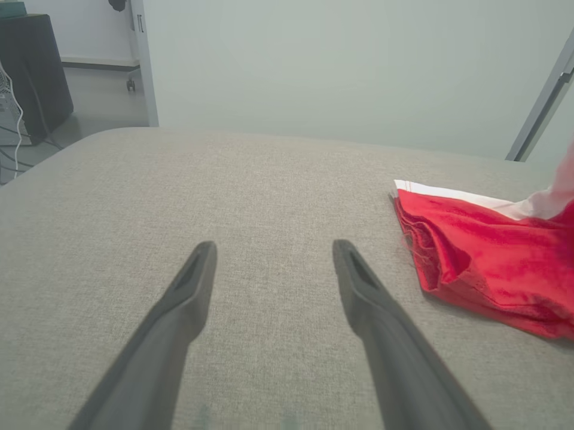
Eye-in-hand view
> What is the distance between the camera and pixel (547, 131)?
~73.5 centimeters
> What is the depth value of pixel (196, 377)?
~17.2 centimeters
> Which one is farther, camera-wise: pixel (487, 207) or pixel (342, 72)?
pixel (342, 72)
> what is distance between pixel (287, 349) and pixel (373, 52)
~63.8 centimeters
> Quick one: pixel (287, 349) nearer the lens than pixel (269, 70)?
yep
